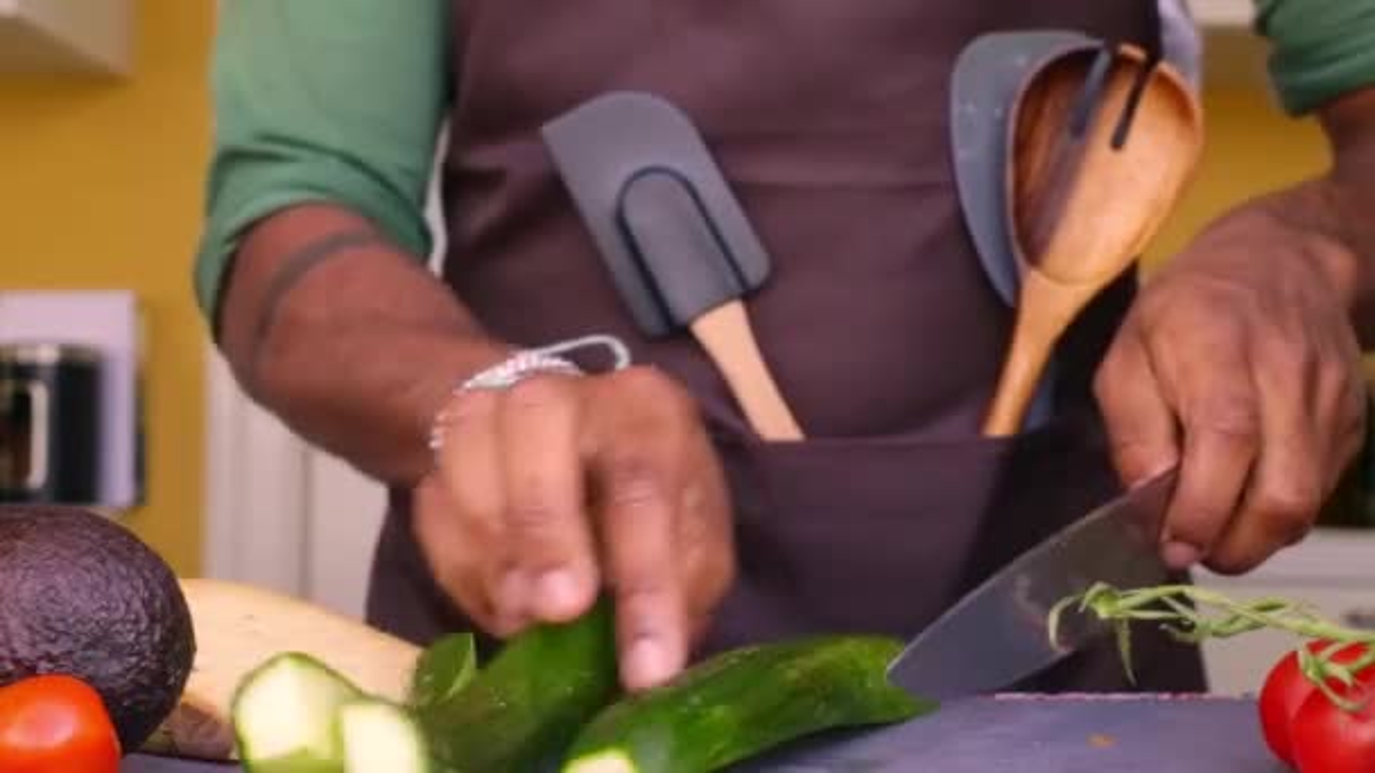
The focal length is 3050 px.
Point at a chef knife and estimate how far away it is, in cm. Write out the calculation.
Pixel: (1030, 597)
Endpoints: (912, 692), (1177, 478)
Size in pixels = sqrt((1177 - 912)^2 + (692 - 478)^2) = 341 px
Real size: about 11.6 cm
Distance = focal length * real size / size in pixels = 3050 * 11.6 / 341 = 103.8 cm
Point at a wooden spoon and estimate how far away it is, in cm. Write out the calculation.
Pixel: (1088, 200)
Endpoints: (993, 435), (1143, 55)
Size in pixels = sqrt((1143 - 993)^2 + (435 - 55)^2) = 409 px
Real size: about 15.9 cm
Distance = focal length * real size / size in pixels = 3050 * 15.9 / 409 = 118.6 cm
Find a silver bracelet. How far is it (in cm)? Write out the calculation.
Pixel: (530, 369)
Endpoints: (430, 423), (616, 337)
Size in pixels = sqrt((616 - 430)^2 + (423 - 337)^2) = 205 px
Real size: about 6.7 cm
Distance = focal length * real size / size in pixels = 3050 * 6.7 / 205 = 99.7 cm
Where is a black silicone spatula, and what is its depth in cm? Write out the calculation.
Pixel: (670, 233)
Endpoints: (593, 102), (788, 437)
Size in pixels = sqrt((788 - 593)^2 + (437 - 102)^2) = 388 px
Real size: about 15.0 cm
Distance = focal length * real size / size in pixels = 3050 * 15.0 / 388 = 117.9 cm
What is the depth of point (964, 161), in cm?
119.4
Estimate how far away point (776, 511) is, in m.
1.167
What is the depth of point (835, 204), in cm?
120.9
